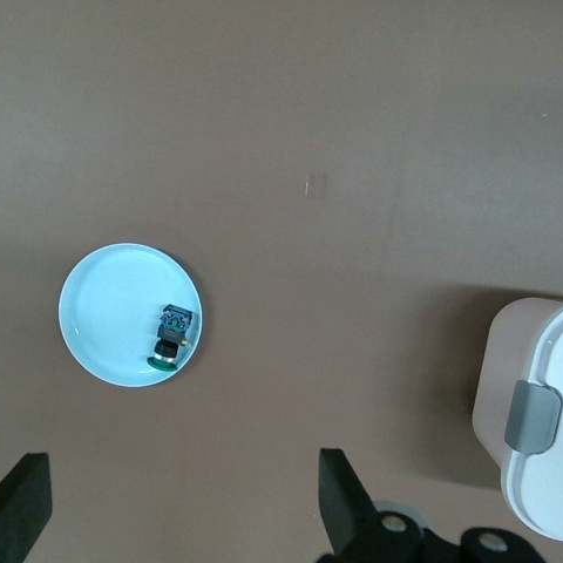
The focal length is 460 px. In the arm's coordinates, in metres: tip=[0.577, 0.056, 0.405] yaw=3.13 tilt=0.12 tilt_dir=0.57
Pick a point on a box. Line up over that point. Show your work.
Box: pixel (551, 434)
Going straight down, the gripper lands at: (242, 284)
Gap right in the image: about 0.292 m
Gap up in the image: about -0.120 m
Image right, in the arm's axes = (cos(yaw), sin(yaw)) = (cos(3.13), sin(3.13)) = (-1.000, 0.012)
Image up, in the arm's axes = (-sin(yaw), cos(yaw)) = (-0.012, -1.000)
Move = gap right * image right + gap up * image up = 0.292 * (-1.000, 0.012) + (-0.120) * (-0.012, -1.000) = (-0.291, 0.124) m
Goal = tip + move = (0.577, 0.056) + (-0.291, 0.124) = (0.286, 0.180) m
Length of the move = sqrt((-0.291)^2 + 0.124^2) = 0.316 m
Lined up before moving (within 0.02 m)? 0.316 >= 0.02, so no
